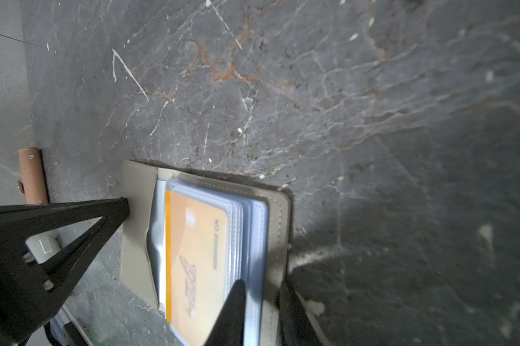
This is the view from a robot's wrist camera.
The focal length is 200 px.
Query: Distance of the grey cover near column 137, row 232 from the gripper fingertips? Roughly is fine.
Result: 13 centimetres away.
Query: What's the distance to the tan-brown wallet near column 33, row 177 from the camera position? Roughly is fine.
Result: It's roughly 33 centimetres from the lens.
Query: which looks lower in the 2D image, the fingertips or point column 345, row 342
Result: In the 2D image, point column 345, row 342 appears lower than the fingertips.
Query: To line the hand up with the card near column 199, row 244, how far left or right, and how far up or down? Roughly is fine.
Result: That's 4 centimetres left and 1 centimetre up.
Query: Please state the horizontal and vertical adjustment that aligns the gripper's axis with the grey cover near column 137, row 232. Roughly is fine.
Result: The gripper should go 11 centimetres left and 3 centimetres down.
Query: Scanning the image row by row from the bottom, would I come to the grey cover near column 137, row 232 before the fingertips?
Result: No.
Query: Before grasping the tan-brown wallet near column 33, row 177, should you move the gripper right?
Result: No.
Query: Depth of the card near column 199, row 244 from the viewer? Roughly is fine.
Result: Depth: 11 centimetres.
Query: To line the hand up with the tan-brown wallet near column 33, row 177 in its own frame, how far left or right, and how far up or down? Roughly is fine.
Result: You'd move 38 centimetres left and 6 centimetres down.
